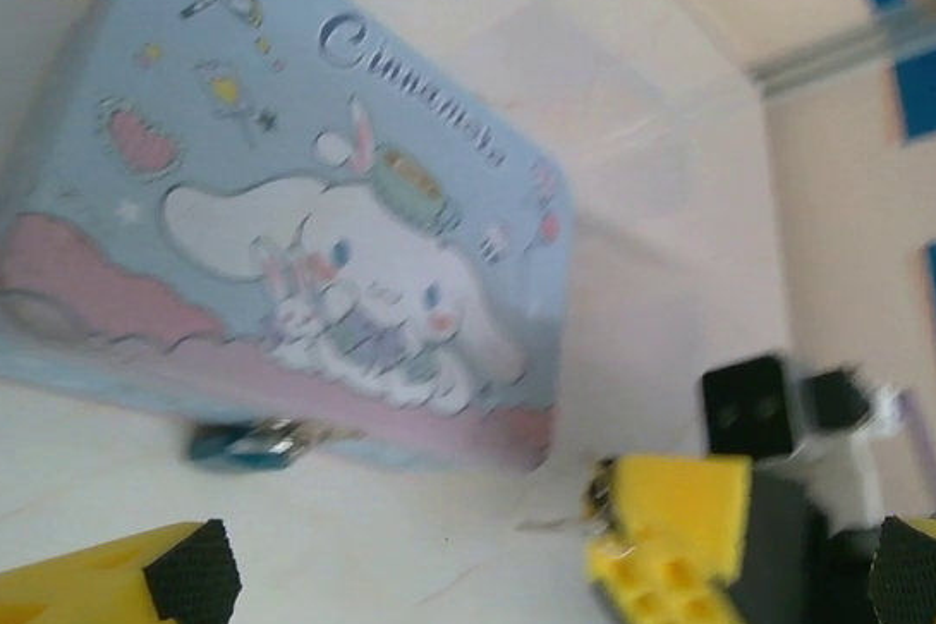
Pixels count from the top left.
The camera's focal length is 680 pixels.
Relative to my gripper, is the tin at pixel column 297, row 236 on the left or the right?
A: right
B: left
B
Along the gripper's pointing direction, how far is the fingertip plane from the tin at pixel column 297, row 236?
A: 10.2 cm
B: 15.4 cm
A
